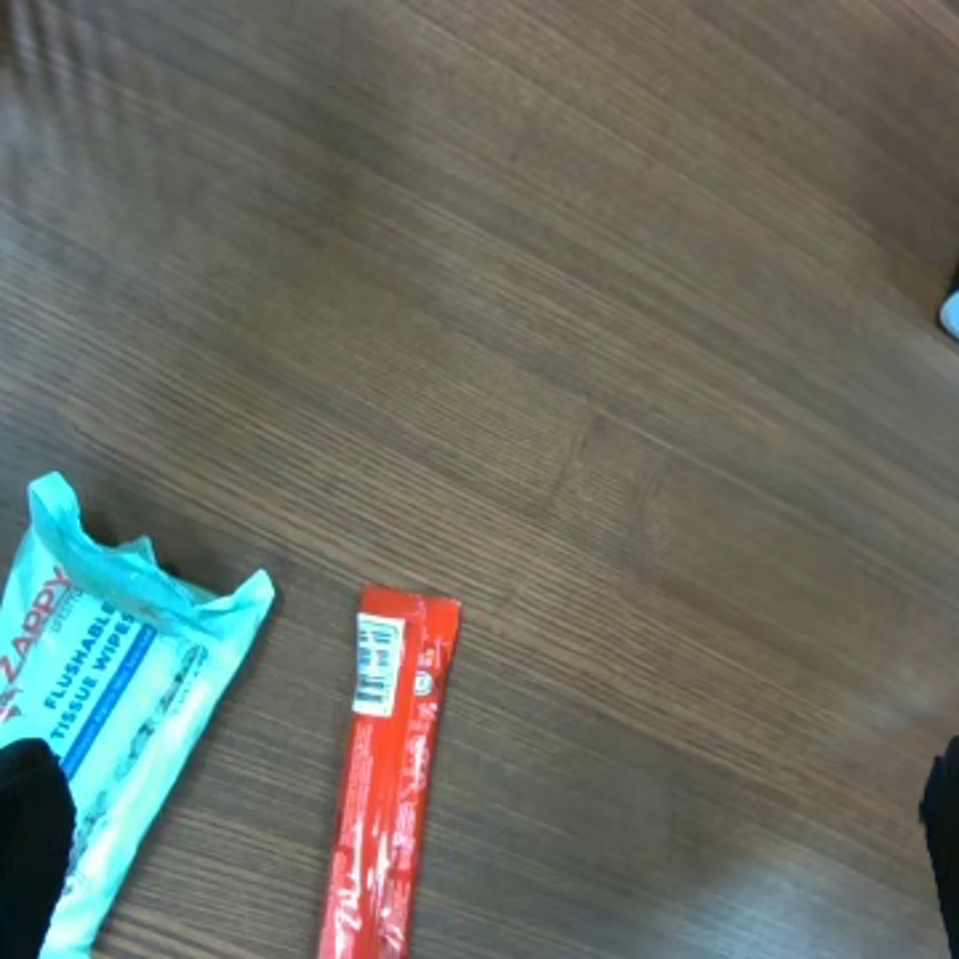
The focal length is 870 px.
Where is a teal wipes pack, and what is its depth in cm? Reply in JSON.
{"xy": [102, 669], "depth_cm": 24.2}
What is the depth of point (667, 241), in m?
0.357
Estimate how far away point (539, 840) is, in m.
0.313
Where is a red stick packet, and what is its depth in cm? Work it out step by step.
Location: (408, 624)
Endpoints: (345, 771), (427, 781)
Size in the image = √((427 − 345)² + (781 − 771)²) = 83 px
True size ≈ 2.7 cm
Distance from the camera = focal length × true size / size in the image = 870 × 2.7 / 83 = 28.3 cm
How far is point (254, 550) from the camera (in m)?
0.290
